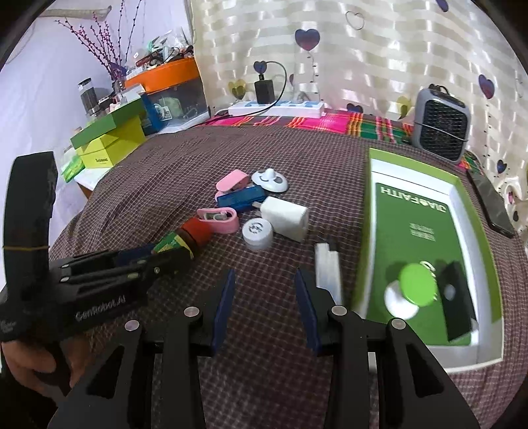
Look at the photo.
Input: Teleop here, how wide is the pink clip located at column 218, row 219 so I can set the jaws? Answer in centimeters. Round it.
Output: 4
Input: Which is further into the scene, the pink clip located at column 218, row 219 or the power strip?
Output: power strip
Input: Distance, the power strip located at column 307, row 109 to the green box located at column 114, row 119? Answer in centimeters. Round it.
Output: 46
